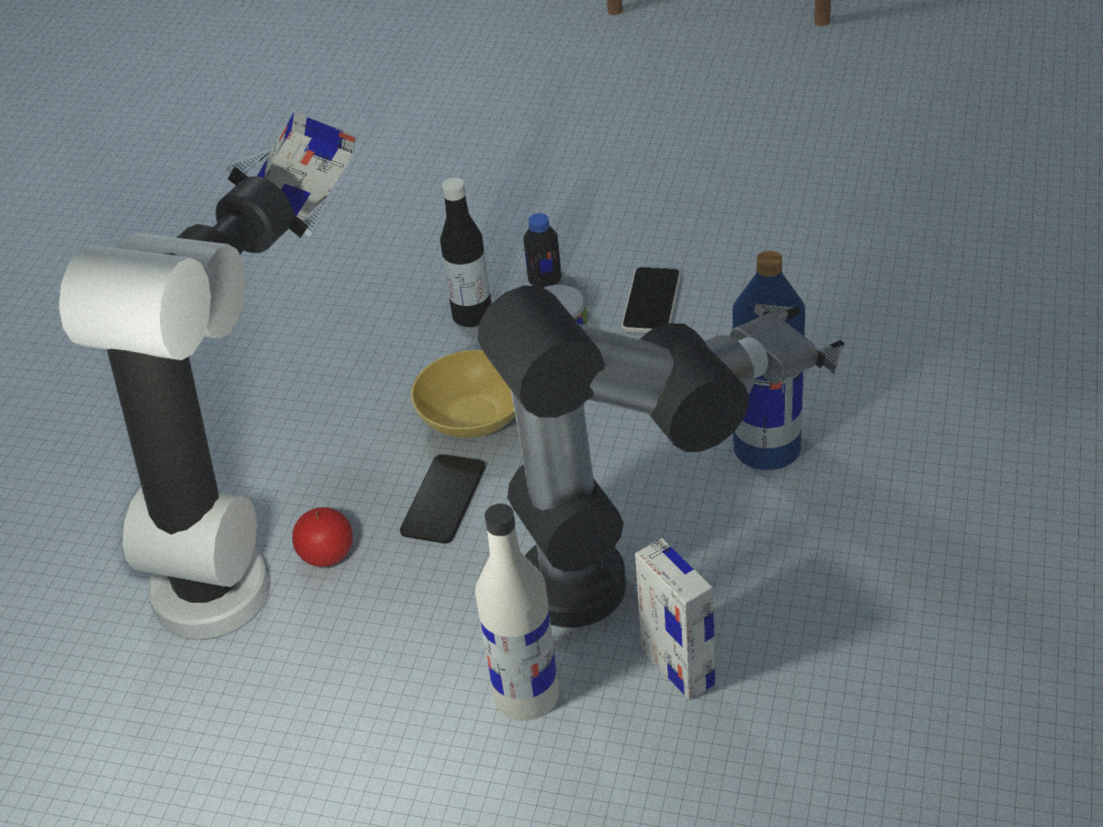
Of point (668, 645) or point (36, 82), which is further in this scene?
point (36, 82)

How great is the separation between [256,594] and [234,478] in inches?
9.61

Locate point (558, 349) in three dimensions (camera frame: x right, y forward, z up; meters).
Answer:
(0.007, 1.636, 0.065)

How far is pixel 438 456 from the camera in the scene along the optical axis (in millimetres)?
2143

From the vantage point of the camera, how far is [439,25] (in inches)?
117.88

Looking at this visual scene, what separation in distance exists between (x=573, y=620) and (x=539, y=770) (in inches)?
7.92

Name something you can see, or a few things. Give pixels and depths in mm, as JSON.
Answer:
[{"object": "bottle", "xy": [516, 624], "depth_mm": 1713}]

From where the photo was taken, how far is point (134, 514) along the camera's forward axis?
1.89m

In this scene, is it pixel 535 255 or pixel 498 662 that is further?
pixel 535 255

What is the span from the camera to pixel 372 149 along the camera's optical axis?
8.887 feet

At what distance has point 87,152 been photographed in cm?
277.5

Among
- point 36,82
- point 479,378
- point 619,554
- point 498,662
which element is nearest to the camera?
point 498,662

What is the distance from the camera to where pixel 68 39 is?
3.07 meters

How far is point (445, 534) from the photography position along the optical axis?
2.04 meters

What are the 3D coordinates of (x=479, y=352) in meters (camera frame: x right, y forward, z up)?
(-0.100, 2.228, 0.084)

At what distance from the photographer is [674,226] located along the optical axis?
2484 mm

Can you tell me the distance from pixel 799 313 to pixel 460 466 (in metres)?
0.49

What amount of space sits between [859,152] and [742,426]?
732mm
